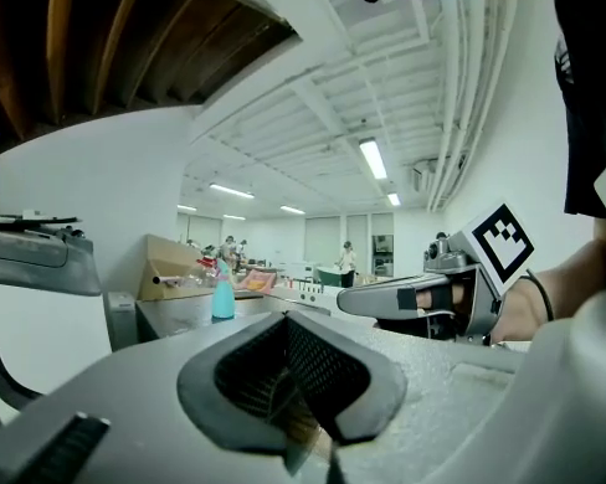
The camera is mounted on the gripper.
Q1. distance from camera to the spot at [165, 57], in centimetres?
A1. 67.6 centimetres

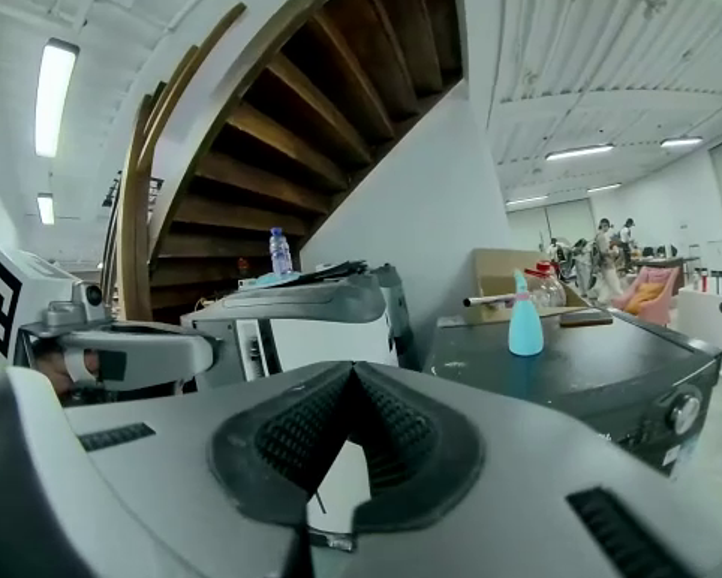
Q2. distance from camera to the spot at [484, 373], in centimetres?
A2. 45.6 centimetres

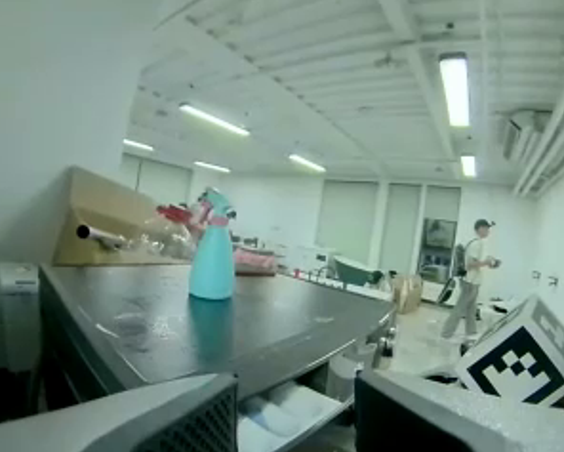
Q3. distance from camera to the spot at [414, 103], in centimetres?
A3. 297.2 centimetres

